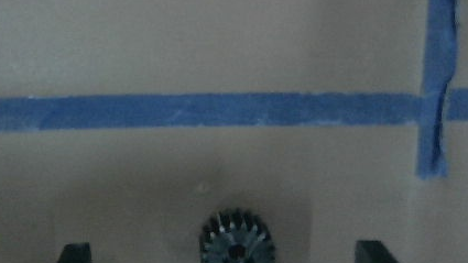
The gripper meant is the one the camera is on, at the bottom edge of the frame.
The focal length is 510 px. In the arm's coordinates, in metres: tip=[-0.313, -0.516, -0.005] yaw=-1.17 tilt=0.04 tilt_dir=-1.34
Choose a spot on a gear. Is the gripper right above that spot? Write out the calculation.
Gear: pixel (238, 250)
Where the gripper would land: (220, 259)
Gap right in the picture ≈ 0.005 m
Gap up in the picture ≈ 0.006 m
Picture right, in the arm's axes = (cos(yaw), sin(yaw)) = (cos(-1.17), sin(-1.17)) = (0.390, -0.921)
Picture up, in the arm's axes = (-sin(yaw), cos(yaw)) = (0.921, 0.390)
Move = gap right × picture right + gap up × picture up = 0.005 × (0.390, -0.921) + 0.006 × (0.921, 0.390) = (0.007, -0.002) m
New position = tip + move = (-0.313, -0.516) + (0.007, -0.002) = (-0.306, -0.518) m
Distance to move = √(0.007² + (-0.002)²) = 0.007 m
Lined up (within 0.02 m)? 0.007 < 0.02, so yes
